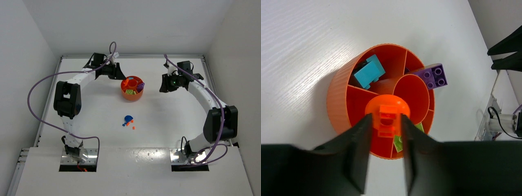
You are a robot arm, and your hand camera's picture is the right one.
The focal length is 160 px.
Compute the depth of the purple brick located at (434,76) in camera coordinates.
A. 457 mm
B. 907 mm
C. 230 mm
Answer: C
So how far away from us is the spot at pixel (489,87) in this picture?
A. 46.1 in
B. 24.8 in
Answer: B
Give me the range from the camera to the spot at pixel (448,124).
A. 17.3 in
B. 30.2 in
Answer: A
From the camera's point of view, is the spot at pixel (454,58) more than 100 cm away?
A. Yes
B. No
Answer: B
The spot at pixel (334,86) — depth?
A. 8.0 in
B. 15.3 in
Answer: A
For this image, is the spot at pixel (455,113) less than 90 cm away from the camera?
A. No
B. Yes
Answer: B
